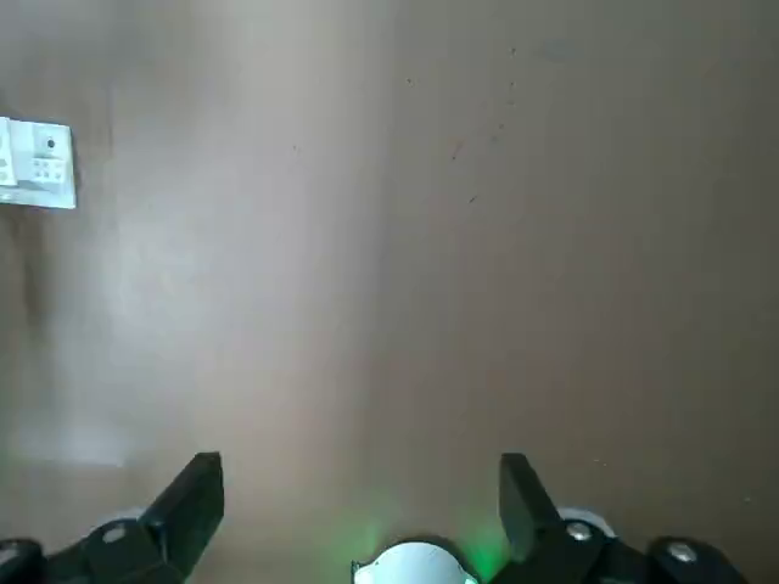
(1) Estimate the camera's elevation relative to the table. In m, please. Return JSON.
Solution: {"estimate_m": 0.585}
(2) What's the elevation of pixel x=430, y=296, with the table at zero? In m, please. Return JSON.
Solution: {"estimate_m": 0.000}
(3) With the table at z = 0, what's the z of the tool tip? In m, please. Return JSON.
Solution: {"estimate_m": 0.448}
